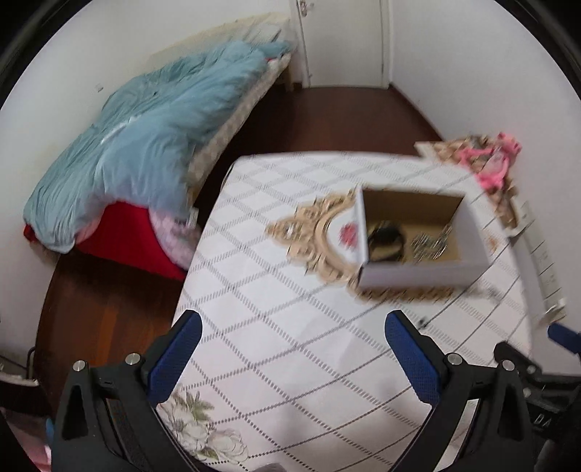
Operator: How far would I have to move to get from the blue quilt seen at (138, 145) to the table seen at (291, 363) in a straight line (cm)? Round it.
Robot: 50
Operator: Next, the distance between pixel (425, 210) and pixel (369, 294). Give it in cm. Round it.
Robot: 16
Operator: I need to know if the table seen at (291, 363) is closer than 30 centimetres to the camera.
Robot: Yes
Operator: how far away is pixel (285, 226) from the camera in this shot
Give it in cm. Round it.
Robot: 35
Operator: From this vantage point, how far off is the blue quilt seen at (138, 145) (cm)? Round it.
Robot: 36
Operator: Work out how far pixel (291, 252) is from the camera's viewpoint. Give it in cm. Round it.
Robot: 32
